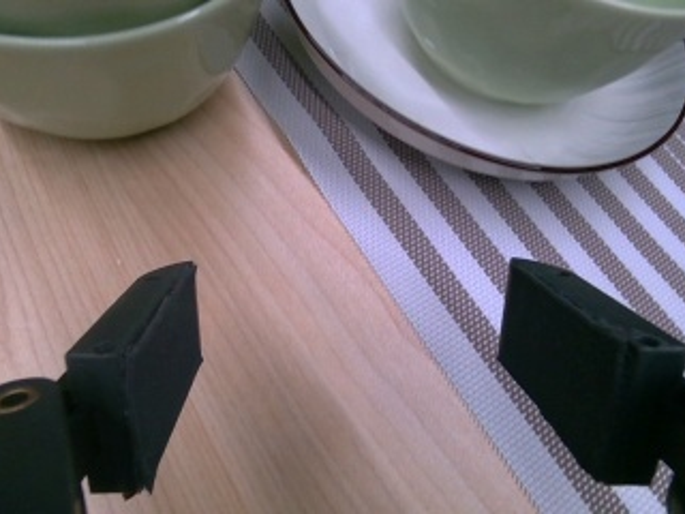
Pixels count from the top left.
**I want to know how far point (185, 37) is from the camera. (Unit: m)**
0.115 m

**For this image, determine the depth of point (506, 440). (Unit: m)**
0.152 m

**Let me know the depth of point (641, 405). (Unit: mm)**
71 mm

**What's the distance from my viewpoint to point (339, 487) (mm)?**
134 mm

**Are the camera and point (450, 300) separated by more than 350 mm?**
no

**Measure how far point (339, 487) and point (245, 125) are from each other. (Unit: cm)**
13.1 cm

